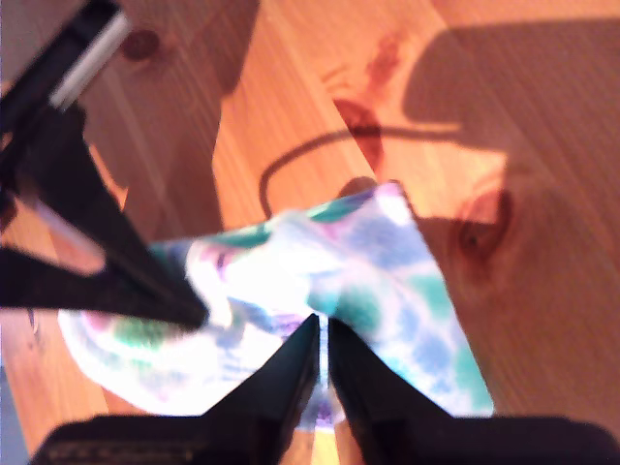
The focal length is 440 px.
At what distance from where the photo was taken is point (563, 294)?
0.439 ft

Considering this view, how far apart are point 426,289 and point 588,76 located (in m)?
0.079

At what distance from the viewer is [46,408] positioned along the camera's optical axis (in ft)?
0.869

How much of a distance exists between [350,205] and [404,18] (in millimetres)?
70

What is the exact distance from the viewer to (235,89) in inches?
7.77

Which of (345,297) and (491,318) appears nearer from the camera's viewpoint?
(345,297)

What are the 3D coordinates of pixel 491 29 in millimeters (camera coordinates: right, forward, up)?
(57, 145, 66)

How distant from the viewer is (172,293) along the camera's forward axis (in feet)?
0.539

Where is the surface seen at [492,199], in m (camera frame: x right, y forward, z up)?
(0.058, 0.144, 0.011)

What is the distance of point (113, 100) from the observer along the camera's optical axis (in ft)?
0.782

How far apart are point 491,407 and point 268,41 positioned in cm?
16.4

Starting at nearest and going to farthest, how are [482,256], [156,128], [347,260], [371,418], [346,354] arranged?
[371,418] < [346,354] < [347,260] < [482,256] < [156,128]

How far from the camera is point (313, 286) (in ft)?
0.393

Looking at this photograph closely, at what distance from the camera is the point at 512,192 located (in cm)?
14.1

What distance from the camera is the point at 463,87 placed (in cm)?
14.9

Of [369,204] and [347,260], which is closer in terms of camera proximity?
[347,260]

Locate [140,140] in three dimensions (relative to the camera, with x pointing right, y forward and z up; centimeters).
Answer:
(-9.0, 22.8, 4.7)

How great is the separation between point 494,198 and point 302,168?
0.245 ft

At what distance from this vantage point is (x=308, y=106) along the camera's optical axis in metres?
0.179

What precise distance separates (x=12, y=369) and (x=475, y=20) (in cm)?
32.5

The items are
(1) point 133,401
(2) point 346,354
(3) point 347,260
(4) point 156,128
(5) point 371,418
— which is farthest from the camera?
(4) point 156,128

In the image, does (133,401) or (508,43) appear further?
(133,401)

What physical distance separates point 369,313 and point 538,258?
0.197 ft
